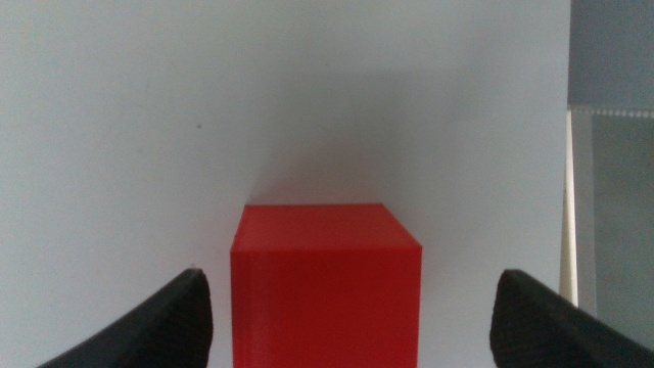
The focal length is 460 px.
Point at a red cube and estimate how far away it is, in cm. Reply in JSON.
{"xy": [325, 281], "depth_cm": 12.1}
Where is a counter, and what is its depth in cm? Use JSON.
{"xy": [132, 122], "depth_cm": 15.5}
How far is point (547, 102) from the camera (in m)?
0.170
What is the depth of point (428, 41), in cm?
16.0
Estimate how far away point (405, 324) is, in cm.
12.8
